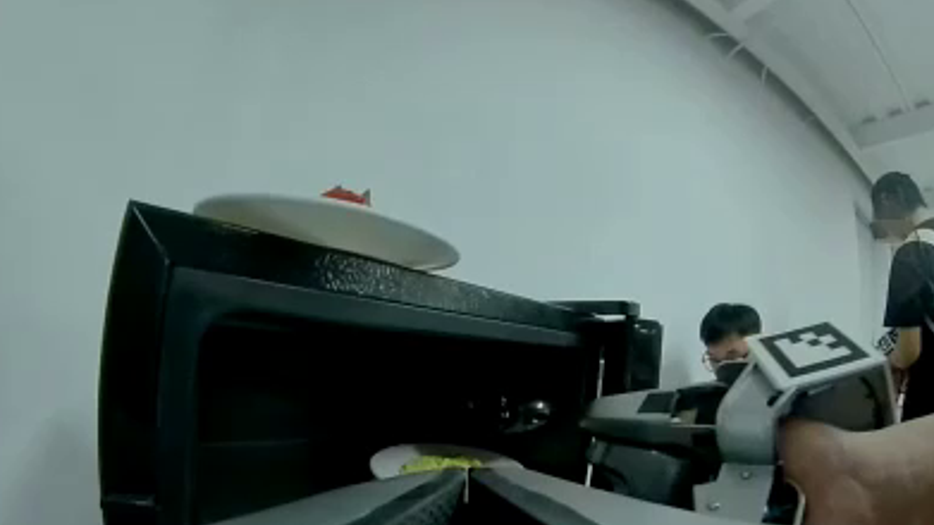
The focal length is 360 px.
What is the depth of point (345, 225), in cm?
14.9
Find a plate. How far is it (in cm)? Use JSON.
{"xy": [309, 218], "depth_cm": 14.2}
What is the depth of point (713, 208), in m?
1.316
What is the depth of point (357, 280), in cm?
17.0
